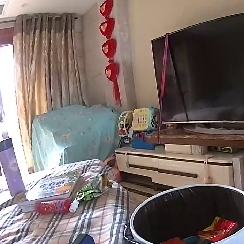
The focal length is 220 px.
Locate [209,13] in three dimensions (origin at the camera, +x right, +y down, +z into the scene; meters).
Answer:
(0.596, -0.883, 1.433)

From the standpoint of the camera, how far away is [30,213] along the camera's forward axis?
0.490 meters

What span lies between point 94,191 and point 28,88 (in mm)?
2410

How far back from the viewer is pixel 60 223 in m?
0.402

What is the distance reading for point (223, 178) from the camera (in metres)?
1.105

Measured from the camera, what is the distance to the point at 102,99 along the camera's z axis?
107.82 inches

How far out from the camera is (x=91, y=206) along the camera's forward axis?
44.5cm

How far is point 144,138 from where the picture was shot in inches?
65.08

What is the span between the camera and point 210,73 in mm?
1319

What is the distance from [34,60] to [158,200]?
104.80 inches

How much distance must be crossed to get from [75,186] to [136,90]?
1.757 m

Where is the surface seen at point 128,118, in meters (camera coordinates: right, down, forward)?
(0.061, -0.030, 1.978)

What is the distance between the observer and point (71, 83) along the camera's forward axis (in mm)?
2924

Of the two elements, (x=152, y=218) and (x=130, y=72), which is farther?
(x=130, y=72)

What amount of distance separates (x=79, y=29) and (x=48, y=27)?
50.7 cm

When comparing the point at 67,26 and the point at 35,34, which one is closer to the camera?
the point at 35,34

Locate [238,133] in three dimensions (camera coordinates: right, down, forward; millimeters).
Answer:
(677, 44, 1127)

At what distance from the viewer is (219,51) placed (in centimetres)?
123.0

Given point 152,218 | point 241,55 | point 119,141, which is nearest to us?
point 152,218

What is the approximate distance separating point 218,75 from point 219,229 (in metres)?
1.169

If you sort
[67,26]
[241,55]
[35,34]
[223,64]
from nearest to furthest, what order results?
[241,55] < [223,64] < [35,34] < [67,26]

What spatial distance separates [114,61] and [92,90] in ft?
2.572

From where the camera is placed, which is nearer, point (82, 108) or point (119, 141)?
point (119, 141)
